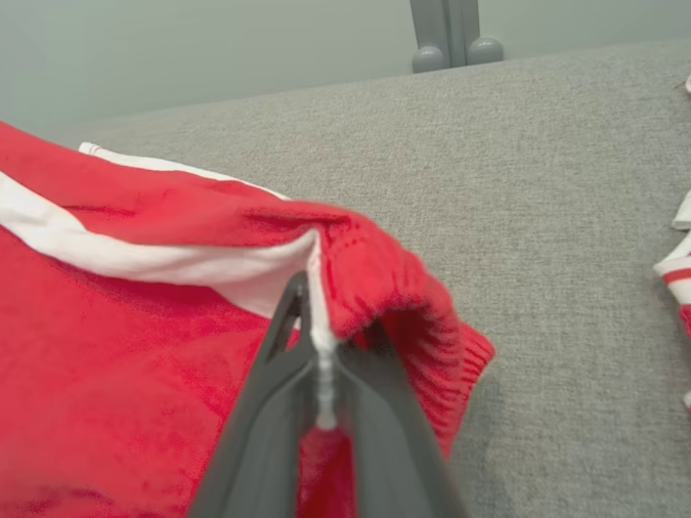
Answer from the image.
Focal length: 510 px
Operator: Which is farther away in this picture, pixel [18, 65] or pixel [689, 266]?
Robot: pixel [18, 65]
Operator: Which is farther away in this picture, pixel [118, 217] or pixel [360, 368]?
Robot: pixel [118, 217]
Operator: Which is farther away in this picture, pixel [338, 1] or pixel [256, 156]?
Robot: pixel [338, 1]
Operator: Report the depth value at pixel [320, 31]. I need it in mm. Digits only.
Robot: 588
